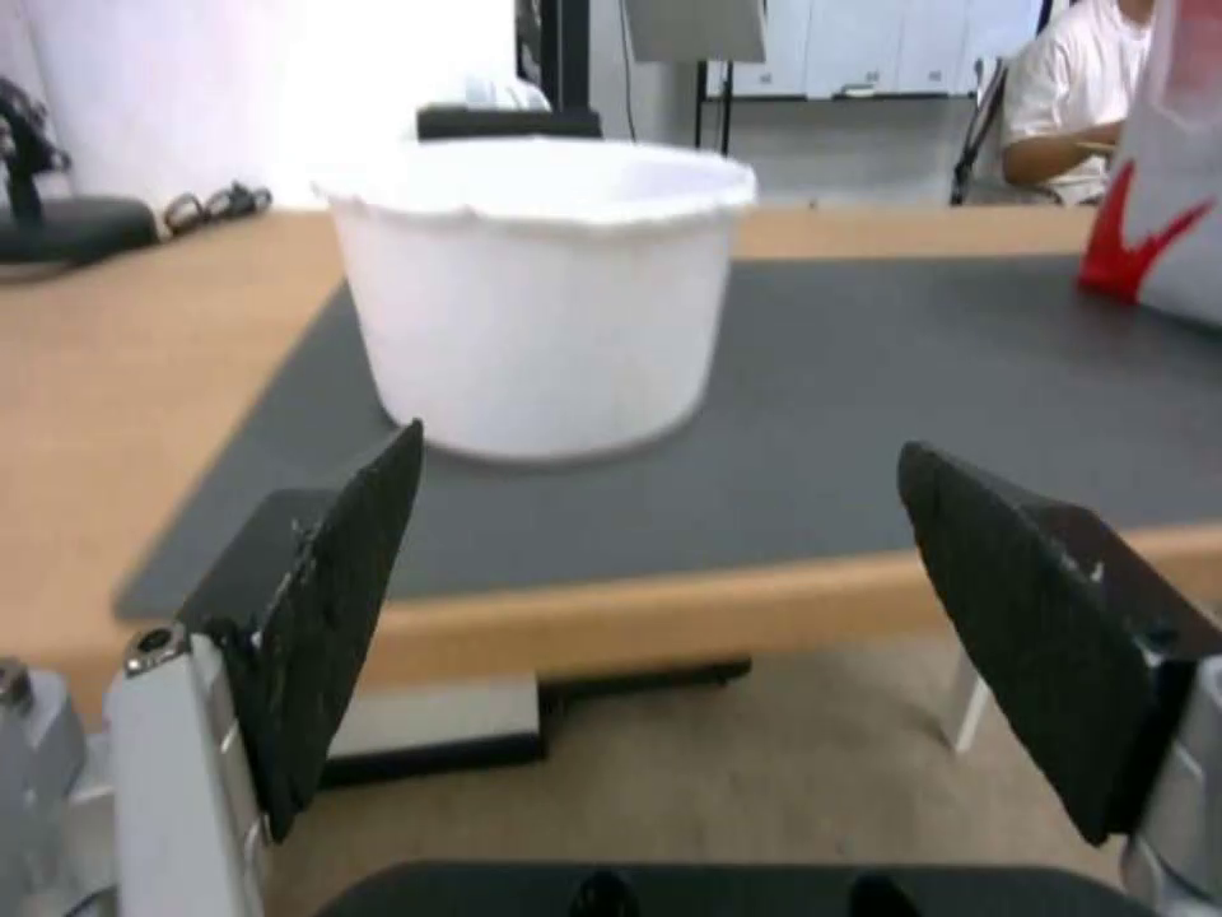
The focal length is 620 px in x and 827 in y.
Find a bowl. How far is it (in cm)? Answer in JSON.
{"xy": [536, 293], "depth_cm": 27.1}
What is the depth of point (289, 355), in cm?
41.4
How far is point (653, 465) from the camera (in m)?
0.322
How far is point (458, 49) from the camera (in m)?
0.773
